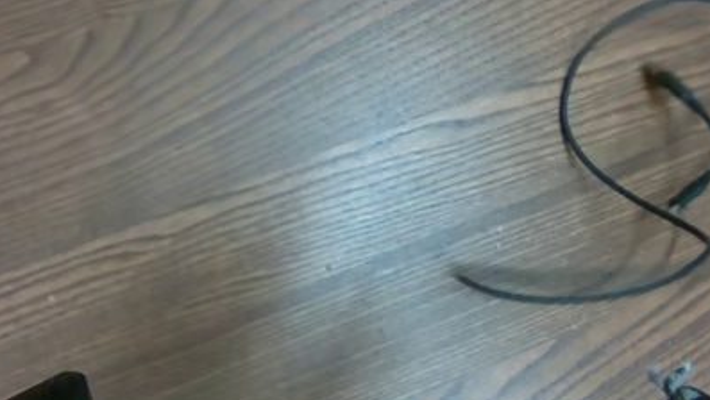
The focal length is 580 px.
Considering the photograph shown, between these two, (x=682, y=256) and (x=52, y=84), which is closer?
(x=52, y=84)

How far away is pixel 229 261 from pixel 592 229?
23.4 centimetres

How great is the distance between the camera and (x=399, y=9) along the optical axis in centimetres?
37.8

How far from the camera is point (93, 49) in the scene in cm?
36.0

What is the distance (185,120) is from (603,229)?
277mm

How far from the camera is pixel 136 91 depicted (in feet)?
1.179

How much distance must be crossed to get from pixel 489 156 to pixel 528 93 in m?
0.051

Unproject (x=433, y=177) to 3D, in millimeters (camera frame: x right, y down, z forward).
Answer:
(51, -14, 370)

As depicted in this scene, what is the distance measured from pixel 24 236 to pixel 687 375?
1.397ft

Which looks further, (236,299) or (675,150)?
(675,150)

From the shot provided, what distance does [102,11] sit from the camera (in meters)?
0.362

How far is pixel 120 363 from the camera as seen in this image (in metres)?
0.345

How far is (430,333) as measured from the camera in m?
0.361

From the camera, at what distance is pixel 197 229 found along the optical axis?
1.165 ft

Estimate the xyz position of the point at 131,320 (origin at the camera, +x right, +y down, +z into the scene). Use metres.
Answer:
(-0.131, 0.071, 0.347)

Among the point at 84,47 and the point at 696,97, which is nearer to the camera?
the point at 84,47

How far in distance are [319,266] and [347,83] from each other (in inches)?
4.62

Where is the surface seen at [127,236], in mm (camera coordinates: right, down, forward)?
(-134, 22, 351)

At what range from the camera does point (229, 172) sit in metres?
0.360

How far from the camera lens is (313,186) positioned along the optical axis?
1.191 feet

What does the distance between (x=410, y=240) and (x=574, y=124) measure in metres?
0.136
